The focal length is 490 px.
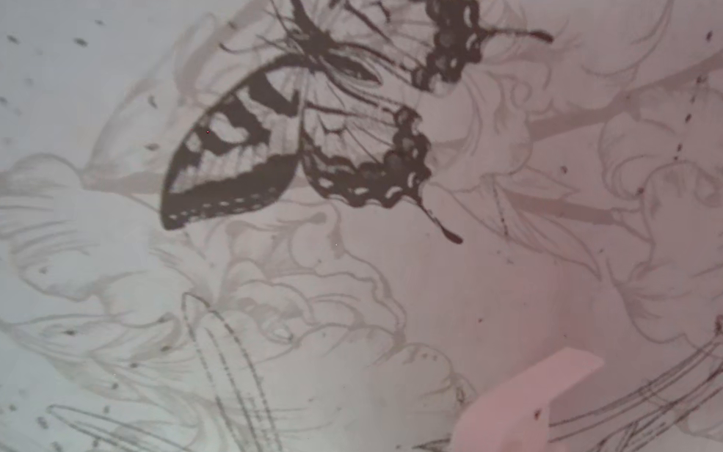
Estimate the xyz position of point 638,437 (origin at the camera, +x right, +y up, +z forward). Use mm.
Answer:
(66, -48, 105)

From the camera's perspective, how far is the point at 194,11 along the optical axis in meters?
0.12

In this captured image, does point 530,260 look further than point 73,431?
No

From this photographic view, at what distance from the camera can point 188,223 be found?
0.401ft

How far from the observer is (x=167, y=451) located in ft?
0.41

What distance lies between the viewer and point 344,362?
0.386 ft

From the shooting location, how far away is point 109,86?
124 mm

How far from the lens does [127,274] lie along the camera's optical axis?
0.412 feet

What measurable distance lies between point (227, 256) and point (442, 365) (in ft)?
0.18

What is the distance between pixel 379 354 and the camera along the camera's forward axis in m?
0.12

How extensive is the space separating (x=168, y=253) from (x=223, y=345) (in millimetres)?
23

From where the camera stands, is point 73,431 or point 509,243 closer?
point 509,243

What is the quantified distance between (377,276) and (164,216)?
0.05 metres

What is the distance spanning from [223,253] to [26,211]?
0.04 meters

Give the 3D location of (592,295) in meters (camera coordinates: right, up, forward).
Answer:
(0.053, -0.015, 0.106)

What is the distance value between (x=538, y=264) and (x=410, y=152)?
3.7cm

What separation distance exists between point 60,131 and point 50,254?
0.084 ft

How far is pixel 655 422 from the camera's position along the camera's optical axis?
0.343ft

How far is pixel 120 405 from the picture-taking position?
0.419 ft

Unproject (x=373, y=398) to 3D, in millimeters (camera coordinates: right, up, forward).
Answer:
(3, -38, 117)
